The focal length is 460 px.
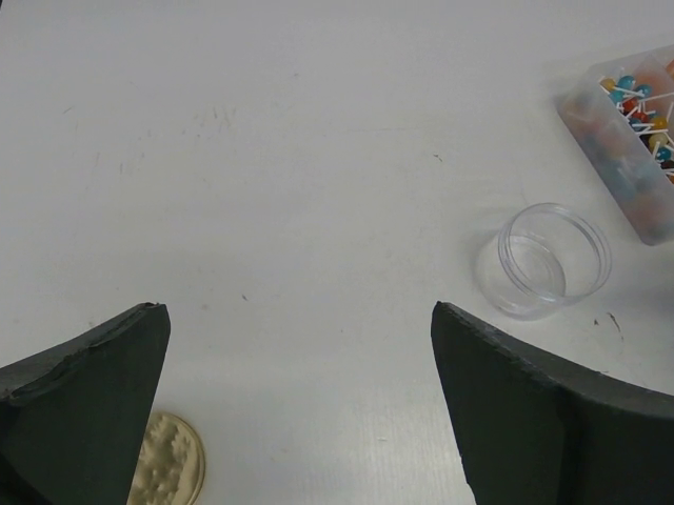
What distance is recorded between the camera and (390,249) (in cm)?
42.6

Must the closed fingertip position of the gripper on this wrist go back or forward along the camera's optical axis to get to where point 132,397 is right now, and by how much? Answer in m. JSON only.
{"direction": "back", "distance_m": 0.035}

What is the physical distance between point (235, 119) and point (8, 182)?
23.9 cm

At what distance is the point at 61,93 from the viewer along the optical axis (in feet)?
1.590

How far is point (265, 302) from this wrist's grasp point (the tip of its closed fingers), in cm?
25.7

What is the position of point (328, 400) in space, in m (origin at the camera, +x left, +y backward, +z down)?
(0.008, -0.370, 0.120)

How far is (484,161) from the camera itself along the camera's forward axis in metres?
0.469

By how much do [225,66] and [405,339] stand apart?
0.355 metres

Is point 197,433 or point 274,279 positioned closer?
point 197,433

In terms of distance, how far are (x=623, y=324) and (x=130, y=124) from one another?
1.675ft

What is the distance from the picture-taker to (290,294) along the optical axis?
0.404 metres

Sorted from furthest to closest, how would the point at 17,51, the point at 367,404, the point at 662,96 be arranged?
the point at 17,51 → the point at 662,96 → the point at 367,404

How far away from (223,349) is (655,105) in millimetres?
468

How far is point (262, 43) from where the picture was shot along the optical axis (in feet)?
1.711

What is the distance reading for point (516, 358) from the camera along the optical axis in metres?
0.097

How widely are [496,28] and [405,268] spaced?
32.4 cm

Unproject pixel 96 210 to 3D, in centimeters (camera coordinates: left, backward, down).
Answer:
(23.5, -42.8, -4.1)

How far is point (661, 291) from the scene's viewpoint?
42.3 centimetres

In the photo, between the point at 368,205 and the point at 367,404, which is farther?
the point at 368,205

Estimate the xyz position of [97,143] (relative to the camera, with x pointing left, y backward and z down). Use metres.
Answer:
(0.251, -0.459, -0.114)

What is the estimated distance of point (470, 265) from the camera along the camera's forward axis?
1.389ft

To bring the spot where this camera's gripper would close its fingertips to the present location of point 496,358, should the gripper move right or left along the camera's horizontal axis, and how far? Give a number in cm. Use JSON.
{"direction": "right", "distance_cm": 4.7}

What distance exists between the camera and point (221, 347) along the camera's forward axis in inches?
15.04

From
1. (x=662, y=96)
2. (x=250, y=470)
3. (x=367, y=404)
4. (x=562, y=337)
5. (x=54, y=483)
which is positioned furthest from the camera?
(x=662, y=96)

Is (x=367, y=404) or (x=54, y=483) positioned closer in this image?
(x=54, y=483)

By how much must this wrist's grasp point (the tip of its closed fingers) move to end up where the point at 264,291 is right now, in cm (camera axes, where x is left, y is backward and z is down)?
(5.2, -25.5, 1.5)

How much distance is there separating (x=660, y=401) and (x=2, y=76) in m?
0.644
